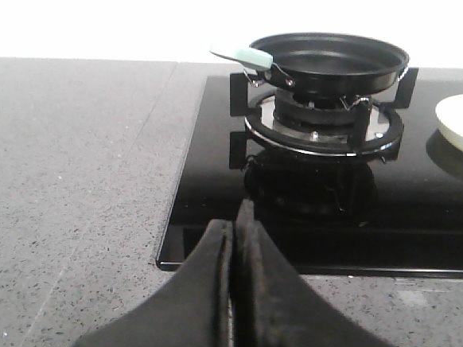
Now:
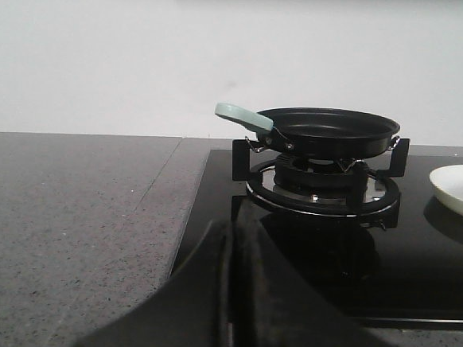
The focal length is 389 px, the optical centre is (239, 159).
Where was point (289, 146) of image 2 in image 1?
[289, 83]
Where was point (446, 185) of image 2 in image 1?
[451, 118]
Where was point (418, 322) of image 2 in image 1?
[412, 270]
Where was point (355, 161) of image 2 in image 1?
[359, 100]
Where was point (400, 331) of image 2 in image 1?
[394, 280]
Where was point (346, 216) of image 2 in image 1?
[346, 155]
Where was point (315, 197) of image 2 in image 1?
[315, 135]
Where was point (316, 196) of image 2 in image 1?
[316, 133]
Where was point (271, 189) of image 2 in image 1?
[270, 125]
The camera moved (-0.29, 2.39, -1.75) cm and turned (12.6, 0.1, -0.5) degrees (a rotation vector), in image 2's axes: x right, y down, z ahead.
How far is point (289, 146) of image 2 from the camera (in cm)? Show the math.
Match in image 1: (289, 83)
Lens distortion: small
With the camera's turn undone = (289, 83) rotated by (-12.6, -0.1, 0.5) degrees = (288, 170)
Shift in y = 170 − 146 = 24 px
Pixels from centre = 170 − 159 = 11 px
Depth = (focal length × move down − pixels from centre × move ahead) / shift = (389 × 2.39 − 11 × (-1.75)) / 24 = (929.71 − (-19.25)) / 24 = 948.96 / 24 = 39.5 cm
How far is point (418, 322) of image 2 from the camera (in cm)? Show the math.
Match in image 1: (412, 270)
Lens distortion: small
With the camera's turn undone = (412, 270) rotated by (-12.6, -0.1, 0.5) degrees = (426, 372)
Shift in y = 372 − 322 = 50 px
Pixels from centre = 372 − 159 = 213 px
Depth = (focal length × move down − pixels from centre × move ahead) / shift = (389 × 2.39 − 213 × (-1.75)) / 50 = (929.71 − (-372.75)) / 50 = 1302.46 / 50 = 26.0 cm
